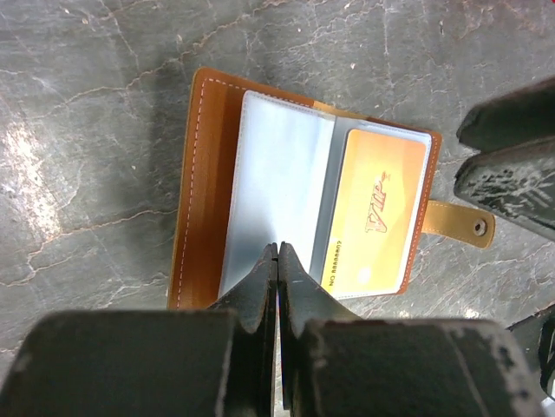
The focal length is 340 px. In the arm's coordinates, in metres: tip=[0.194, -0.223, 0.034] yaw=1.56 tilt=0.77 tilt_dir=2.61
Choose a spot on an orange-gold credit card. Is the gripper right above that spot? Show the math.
Orange-gold credit card: at (384, 165)
Going straight down, the gripper lands at: (256, 238)
Error right in the picture ≈ 0.065 m
Error up in the picture ≈ 0.036 m
Picture right, in the arm's axes = (cos(yaw), sin(yaw)) = (cos(1.56), sin(1.56)) = (0.011, 1.000)
Picture up, in the arm's axes = (-sin(yaw), cos(yaw)) = (-1.000, 0.011)
Move = error right × picture right + error up × picture up = 0.065 × (0.011, 1.000) + 0.036 × (-1.000, 0.011) = (-0.035, 0.065) m
New position = tip + move = (0.194, -0.223) + (-0.035, 0.065) = (0.159, -0.158) m
Distance to move = √((-0.035)² + 0.065²) = 0.074 m
Lined up (within 0.02 m)? 0.074 ≥ 0.02, so no
